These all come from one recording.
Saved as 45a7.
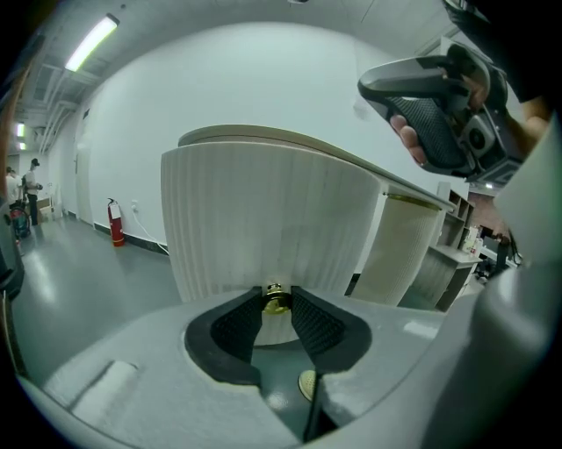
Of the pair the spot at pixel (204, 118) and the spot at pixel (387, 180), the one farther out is the spot at pixel (204, 118).
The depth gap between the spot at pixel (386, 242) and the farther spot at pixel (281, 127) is 7.2 in.
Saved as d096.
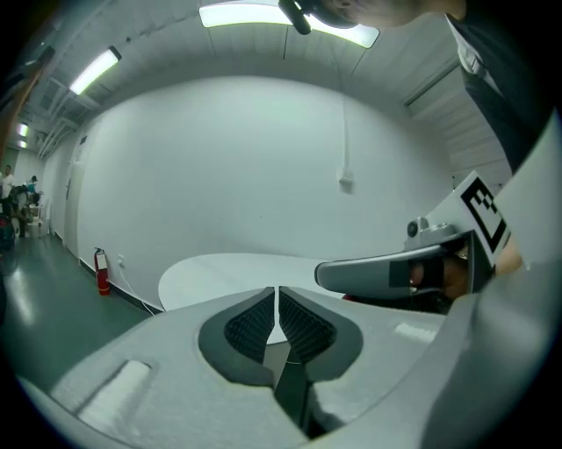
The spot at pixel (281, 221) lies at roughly 32.0 in from the camera.
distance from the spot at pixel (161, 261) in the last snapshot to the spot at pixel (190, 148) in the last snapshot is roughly 33.8 in
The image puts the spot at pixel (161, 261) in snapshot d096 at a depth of 30.5 in.
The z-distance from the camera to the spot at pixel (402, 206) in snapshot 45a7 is 17.6 in.
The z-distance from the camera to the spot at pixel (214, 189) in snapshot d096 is 30.9 in.
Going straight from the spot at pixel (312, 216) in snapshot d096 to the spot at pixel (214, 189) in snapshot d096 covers 25.8 in.
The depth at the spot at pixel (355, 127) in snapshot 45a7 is 26.9 in.
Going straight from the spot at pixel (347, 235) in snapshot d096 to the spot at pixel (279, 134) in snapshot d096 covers 32.5 in.
